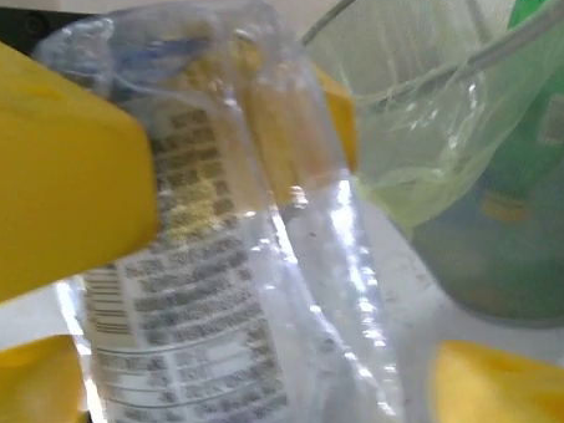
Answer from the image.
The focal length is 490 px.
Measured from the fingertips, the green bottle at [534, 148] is 285 mm away.
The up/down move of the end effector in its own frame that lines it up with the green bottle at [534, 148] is 43 mm down.
